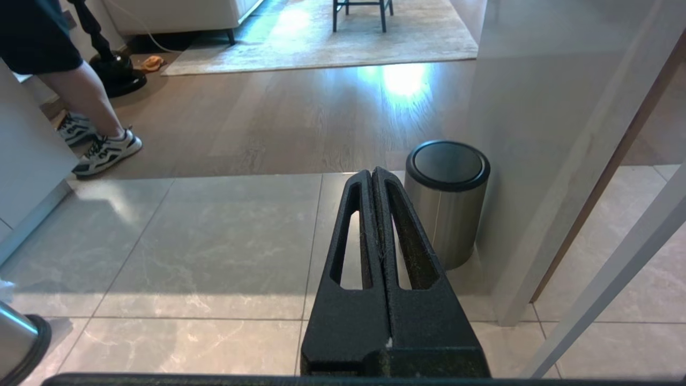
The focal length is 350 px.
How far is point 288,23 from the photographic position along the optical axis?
2.536 m

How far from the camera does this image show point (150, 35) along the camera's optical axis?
2.327m

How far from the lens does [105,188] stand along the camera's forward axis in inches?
51.96

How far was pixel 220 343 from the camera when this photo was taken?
85.6 centimetres

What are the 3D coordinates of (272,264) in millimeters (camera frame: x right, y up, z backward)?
(-202, -198, -1018)

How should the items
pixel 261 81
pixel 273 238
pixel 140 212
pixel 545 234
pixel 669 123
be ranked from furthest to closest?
pixel 261 81, pixel 669 123, pixel 140 212, pixel 273 238, pixel 545 234

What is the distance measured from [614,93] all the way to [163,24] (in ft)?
8.155

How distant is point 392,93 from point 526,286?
3.966 ft

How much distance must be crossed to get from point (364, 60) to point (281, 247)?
1358 millimetres

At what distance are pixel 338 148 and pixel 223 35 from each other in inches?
65.17

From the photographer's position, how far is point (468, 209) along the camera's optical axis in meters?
0.824

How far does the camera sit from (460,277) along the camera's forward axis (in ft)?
3.068

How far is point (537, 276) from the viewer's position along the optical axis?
68.7cm

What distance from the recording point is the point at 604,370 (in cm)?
74.9

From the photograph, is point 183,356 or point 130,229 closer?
point 183,356

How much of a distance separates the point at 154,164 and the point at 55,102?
3.010 ft

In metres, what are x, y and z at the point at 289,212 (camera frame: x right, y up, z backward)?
(-0.173, -0.054, -1.161)

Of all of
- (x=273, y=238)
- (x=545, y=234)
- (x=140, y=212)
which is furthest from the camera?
(x=140, y=212)

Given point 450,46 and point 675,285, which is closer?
point 675,285

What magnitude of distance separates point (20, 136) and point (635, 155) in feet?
6.815

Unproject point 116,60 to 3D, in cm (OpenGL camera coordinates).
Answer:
(-119.6, 72.7, -183.3)

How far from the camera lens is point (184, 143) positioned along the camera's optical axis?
1498 mm

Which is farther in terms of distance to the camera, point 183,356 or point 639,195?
point 639,195
